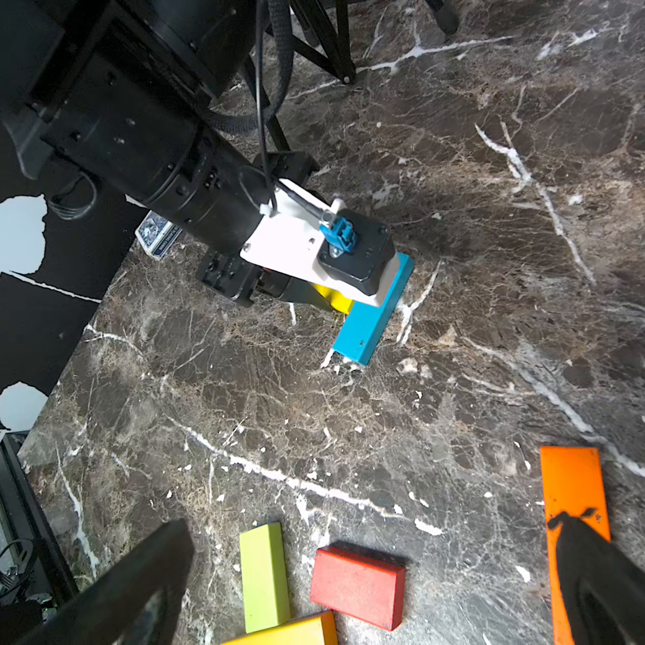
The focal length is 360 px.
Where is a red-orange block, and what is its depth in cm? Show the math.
Location: (358, 585)
Edge pixels: (313, 574), (402, 600)
Size in the image = √((402 − 313)² + (600 − 574)²) = 93 px
Real size ≈ 6.2 cm
Distance = focal length × real size ÷ size in the image = 360 × 6.2 ÷ 93 = 24.0 cm
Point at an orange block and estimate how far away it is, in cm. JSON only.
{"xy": [573, 482], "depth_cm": 19.4}
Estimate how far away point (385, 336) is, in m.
0.293
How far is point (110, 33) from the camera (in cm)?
16.1
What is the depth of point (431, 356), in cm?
26.9
